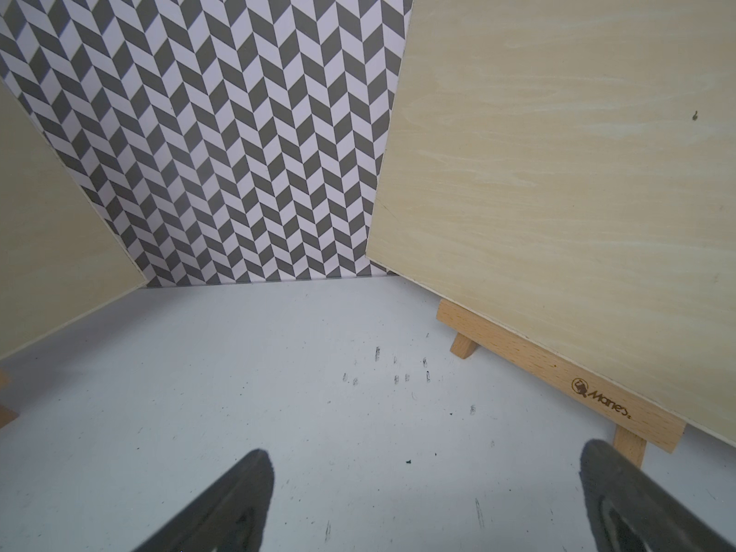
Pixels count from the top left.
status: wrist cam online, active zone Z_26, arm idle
Report the depth value at the thin board seen at (611,192). [centimetres]
19.3 centimetres or so.

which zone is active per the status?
Z_26

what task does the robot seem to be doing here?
no clear task, workspace is empty

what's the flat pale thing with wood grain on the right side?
a thin wooden board

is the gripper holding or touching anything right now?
no, nothing

